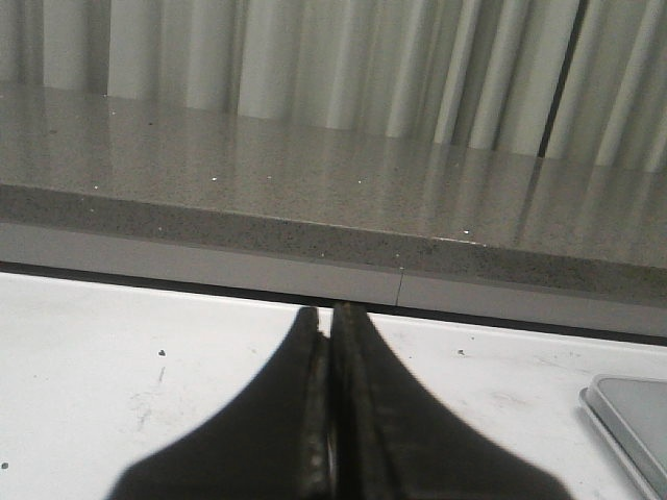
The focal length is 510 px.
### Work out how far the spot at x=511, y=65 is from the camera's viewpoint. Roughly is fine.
110 cm

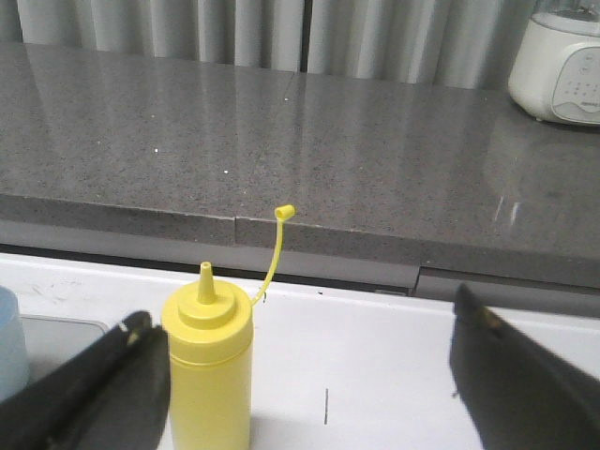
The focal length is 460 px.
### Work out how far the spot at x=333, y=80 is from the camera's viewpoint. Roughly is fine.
103 cm

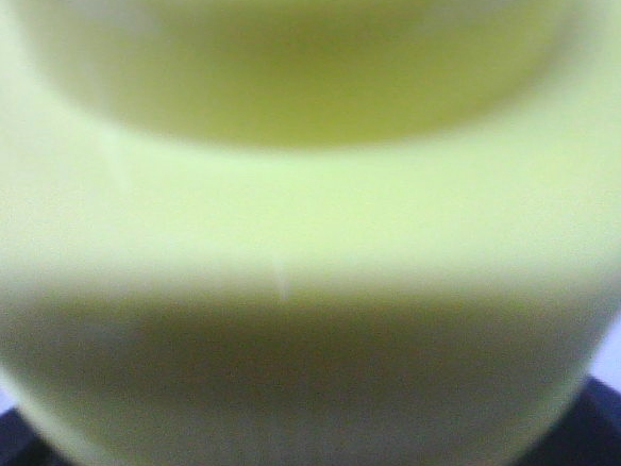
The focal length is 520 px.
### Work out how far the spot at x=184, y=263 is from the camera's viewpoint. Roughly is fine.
23 cm

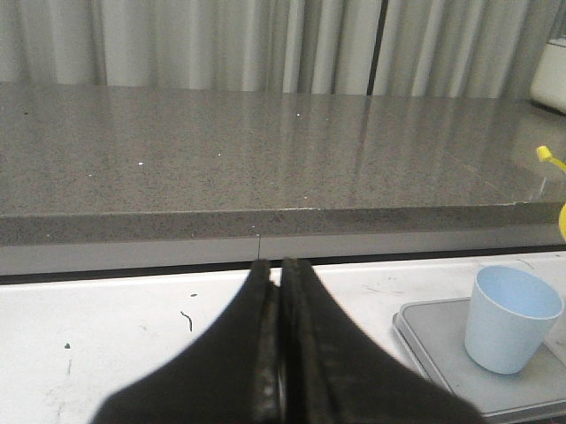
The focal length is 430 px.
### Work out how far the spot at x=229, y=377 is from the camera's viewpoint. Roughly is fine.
6 cm

